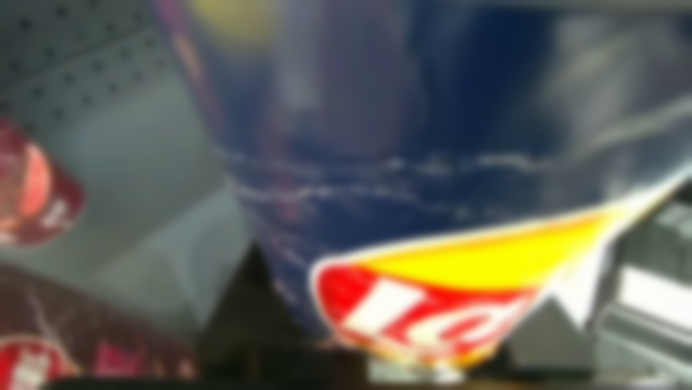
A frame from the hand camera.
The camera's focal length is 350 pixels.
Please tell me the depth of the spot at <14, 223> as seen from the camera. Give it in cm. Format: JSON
{"answer_cm": 21}
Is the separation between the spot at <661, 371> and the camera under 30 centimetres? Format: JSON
{"answer": false}
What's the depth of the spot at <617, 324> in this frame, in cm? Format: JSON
{"answer_cm": 39}
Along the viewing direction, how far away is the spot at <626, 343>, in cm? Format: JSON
{"answer_cm": 39}
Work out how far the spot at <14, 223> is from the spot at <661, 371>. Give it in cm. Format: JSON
{"answer_cm": 59}
